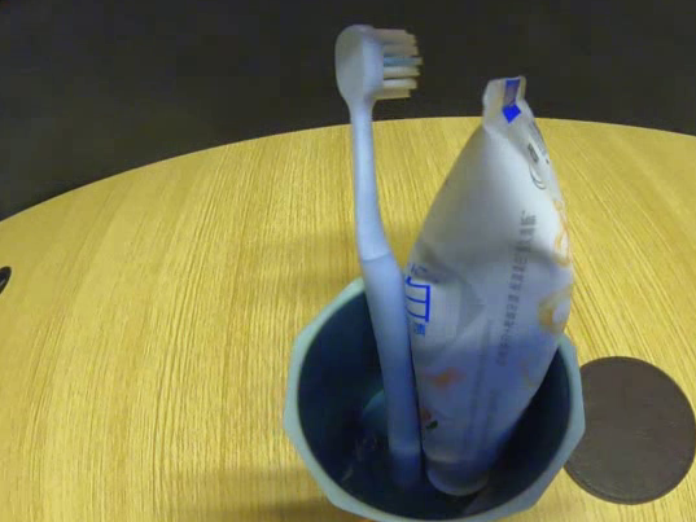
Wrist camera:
The camera sees the point at (476, 115) at a depth of 392 mm.
When the point at (307, 305) and the point at (631, 117) are compared by camera distance, the farther is the point at (631, 117).
A straight line from the point at (677, 174) to the point at (307, 305) would be 408 mm long.
In camera coordinates, the point at (179, 413) has a depth of 238 mm.
The range from the camera to the point at (210, 374) is 254 mm.
The distance between the lens and the point at (677, 174) is 339 mm.
